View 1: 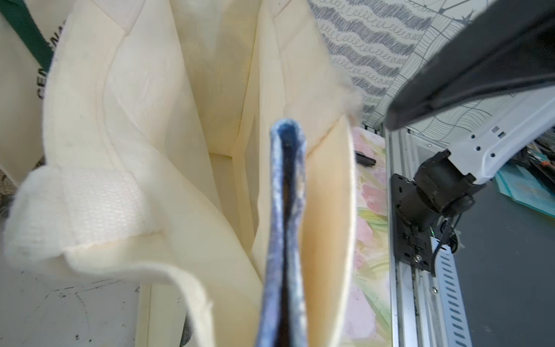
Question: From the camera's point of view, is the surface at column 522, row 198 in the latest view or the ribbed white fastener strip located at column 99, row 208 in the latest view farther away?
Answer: Of the ribbed white fastener strip located at column 99, row 208 in the latest view and the surface at column 522, row 198 in the latest view, the one farther from the camera is the surface at column 522, row 198 in the latest view.

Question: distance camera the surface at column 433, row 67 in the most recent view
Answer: The camera depth at the surface at column 433, row 67 in the most recent view is 6.5 cm.

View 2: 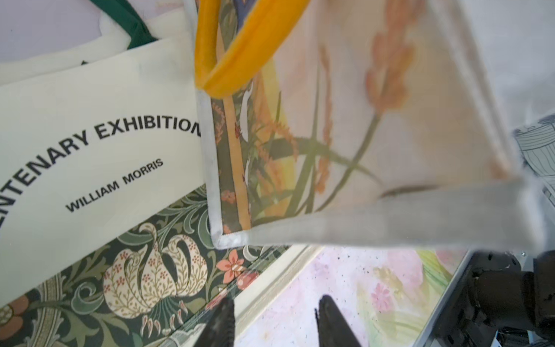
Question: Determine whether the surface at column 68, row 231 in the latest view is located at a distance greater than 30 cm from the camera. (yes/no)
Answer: no

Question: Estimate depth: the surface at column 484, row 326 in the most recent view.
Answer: From the lens, the surface at column 484, row 326 in the most recent view is about 33.2 cm away.

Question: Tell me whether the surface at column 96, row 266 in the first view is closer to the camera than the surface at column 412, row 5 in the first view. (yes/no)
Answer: yes

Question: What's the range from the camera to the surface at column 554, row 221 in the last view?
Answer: Along the camera's viewing axis, the surface at column 554, row 221 in the last view is 47.2 cm out.

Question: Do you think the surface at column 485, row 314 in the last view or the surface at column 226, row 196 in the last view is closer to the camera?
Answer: The surface at column 485, row 314 in the last view and the surface at column 226, row 196 in the last view differ in depth, and the closer of them is the surface at column 226, row 196 in the last view.

